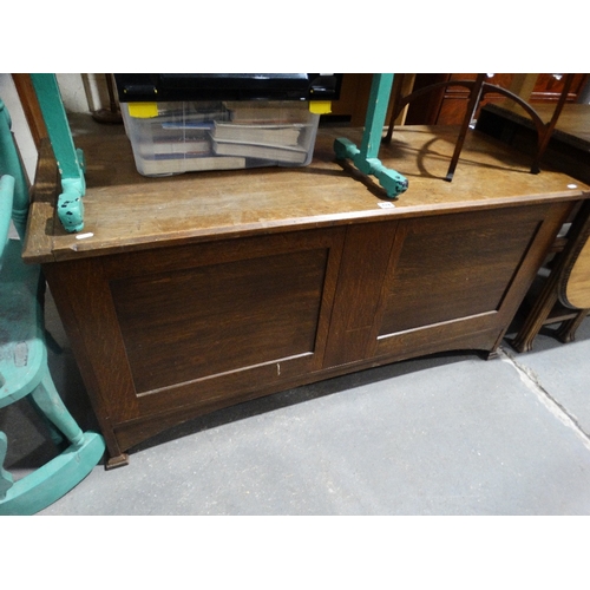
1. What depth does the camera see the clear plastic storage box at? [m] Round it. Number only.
1.14
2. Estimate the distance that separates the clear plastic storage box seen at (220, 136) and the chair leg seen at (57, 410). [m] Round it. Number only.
0.64
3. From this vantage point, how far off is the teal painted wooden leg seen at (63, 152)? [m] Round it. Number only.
1.00
